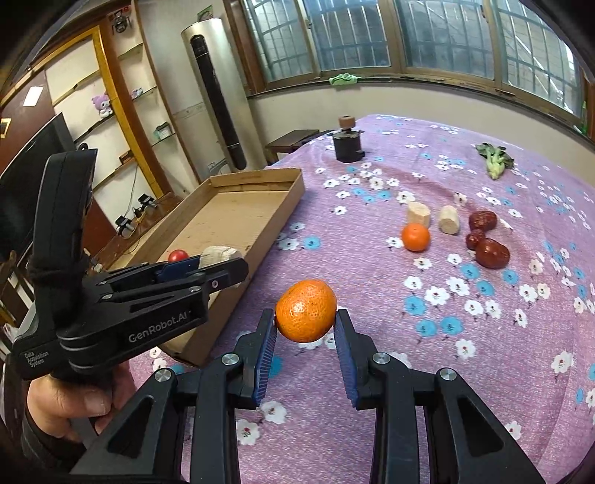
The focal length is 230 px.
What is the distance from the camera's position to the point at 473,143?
416 mm

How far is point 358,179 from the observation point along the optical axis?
1.210 feet

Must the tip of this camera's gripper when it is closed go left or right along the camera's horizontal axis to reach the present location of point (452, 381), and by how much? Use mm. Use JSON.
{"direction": "right", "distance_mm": 52}

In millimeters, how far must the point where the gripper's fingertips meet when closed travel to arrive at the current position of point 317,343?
75

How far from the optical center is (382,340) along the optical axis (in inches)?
7.05

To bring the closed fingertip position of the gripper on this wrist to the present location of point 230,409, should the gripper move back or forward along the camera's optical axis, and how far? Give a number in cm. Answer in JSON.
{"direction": "back", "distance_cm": 7.2}

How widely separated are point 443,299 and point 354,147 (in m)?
0.337

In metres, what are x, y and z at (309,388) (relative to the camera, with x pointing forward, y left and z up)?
(0.162, -0.005, -0.106)

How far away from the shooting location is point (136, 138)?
1311 mm

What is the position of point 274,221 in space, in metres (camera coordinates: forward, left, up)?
(0.273, 0.035, 0.042)

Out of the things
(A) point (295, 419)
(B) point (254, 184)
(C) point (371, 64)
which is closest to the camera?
(A) point (295, 419)

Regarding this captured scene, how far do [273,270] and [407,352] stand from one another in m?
0.169

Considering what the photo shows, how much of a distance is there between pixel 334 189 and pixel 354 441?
0.343 metres

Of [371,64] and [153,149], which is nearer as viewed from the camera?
[371,64]

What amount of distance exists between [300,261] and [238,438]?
0.199m

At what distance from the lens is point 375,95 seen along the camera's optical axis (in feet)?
3.658

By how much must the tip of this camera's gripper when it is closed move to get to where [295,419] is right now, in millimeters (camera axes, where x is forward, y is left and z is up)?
(15, 7, -88)

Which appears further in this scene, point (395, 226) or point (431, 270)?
point (395, 226)

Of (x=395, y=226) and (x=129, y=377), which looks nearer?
(x=129, y=377)

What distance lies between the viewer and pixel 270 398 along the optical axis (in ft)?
0.521

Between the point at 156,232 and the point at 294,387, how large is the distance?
0.316 metres

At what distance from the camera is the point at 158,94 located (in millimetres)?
1245

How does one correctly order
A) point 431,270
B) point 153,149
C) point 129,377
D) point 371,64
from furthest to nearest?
point 153,149 → point 371,64 → point 431,270 → point 129,377

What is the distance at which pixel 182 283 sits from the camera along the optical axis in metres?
0.118

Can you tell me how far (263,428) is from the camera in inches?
5.50

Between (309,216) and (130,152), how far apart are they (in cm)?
197.2

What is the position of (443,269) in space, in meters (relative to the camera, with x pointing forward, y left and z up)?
(0.213, -0.151, -0.014)
